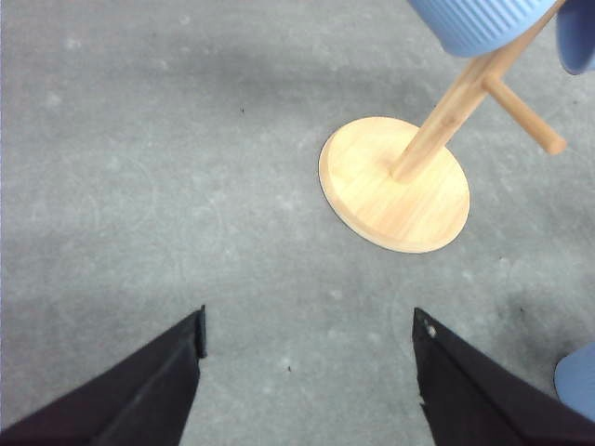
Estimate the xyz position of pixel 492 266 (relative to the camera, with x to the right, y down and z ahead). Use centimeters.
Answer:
(17.1, 4.1, 39.7)

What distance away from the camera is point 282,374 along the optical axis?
0.299 meters

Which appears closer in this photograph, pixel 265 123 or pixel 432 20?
pixel 432 20

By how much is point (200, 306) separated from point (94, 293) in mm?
72

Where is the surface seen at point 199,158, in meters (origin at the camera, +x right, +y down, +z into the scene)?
(-0.097, -0.056, 0.372)

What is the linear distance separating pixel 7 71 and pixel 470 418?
0.439m

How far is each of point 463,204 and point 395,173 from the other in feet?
0.249

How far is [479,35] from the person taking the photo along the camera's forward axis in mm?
226

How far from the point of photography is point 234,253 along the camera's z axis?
336mm

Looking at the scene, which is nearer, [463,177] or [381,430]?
[381,430]

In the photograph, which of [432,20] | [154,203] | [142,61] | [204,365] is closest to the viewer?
[432,20]

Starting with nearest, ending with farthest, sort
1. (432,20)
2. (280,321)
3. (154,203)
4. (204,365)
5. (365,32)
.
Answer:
(432,20) → (204,365) → (280,321) → (154,203) → (365,32)

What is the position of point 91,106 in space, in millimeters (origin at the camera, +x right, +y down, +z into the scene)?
(-190, -101, 370)

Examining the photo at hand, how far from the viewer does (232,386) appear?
0.287m

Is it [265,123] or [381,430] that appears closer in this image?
[381,430]

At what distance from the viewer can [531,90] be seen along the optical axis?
56.1 centimetres

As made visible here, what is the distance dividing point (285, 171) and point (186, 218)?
0.102 m

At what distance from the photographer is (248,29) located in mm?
474

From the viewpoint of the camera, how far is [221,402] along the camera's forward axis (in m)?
0.280

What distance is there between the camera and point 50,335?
27.4 centimetres

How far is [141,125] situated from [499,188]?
362 millimetres

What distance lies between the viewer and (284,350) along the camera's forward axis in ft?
1.011

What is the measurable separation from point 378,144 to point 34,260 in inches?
12.04
